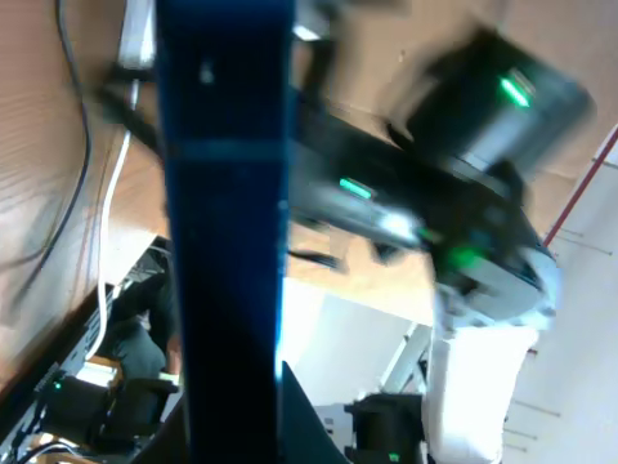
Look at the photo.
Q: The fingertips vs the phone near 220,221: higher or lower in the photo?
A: The fingertips are lower in the photo.
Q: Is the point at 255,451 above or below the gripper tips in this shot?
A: In the shot, the point at 255,451 is below the gripper tips.
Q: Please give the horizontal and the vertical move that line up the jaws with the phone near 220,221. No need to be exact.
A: Correction is 0 centimeters left and 5 centimeters up.
